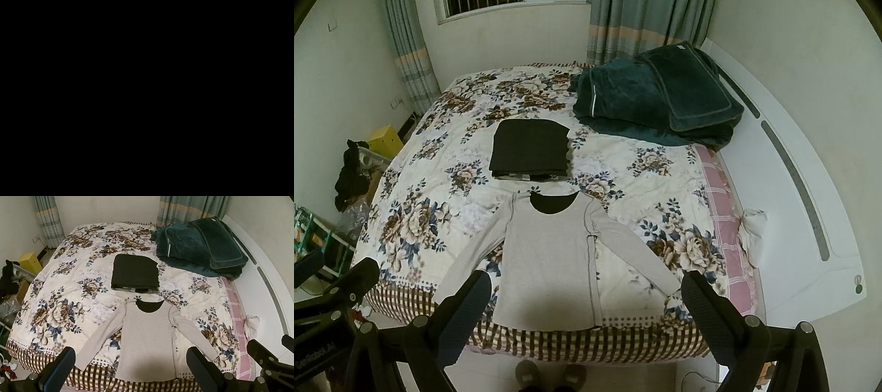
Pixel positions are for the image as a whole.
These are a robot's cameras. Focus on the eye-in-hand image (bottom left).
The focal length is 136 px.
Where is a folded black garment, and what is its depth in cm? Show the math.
Position in the image: (135, 273)
Edge pixels: (112, 270), (158, 276)
Size in the image = sqrt((158 - 112)^2 + (276 - 270)^2) = 46 px
True size: about 29.5 cm
Depth = focal length * true size / size in the image = 136 * 29.5 / 46 = 87.2 cm
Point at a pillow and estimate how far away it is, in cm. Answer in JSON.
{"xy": [199, 247], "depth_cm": 92.8}
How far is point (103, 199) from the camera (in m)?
1.37
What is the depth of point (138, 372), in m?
0.64
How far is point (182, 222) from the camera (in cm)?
141.9
